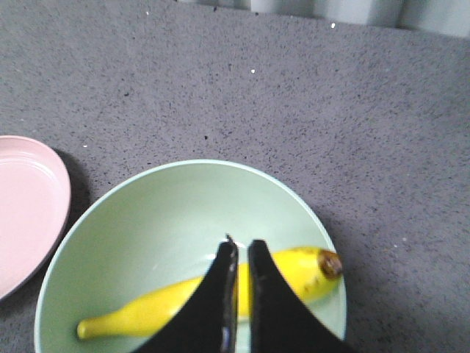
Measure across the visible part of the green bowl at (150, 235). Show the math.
True span ≈ 18.2 cm
Edges: (36, 311), (286, 187)
Apparent span = √((286 − 36)² + (311 − 187)²) = 279 px
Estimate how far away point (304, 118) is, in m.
0.417
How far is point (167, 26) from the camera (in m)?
0.529
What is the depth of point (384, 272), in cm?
31.7
